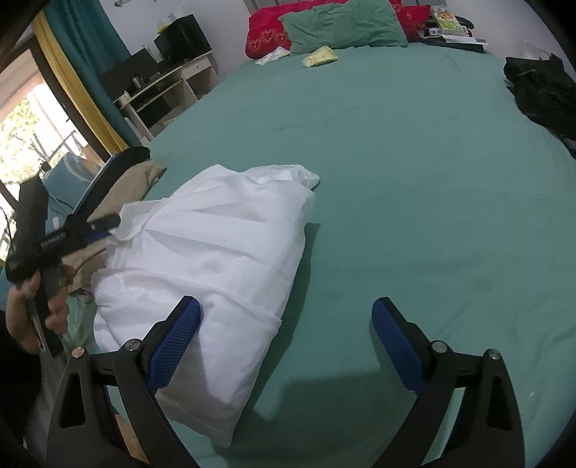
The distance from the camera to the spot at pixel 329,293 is 0.145 m.
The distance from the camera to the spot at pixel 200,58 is 1.245 m.
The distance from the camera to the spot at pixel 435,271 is 0.125 m.
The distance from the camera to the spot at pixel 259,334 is 0.113 m.
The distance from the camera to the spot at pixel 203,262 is 0.129 m.
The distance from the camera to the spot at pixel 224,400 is 0.095 m.
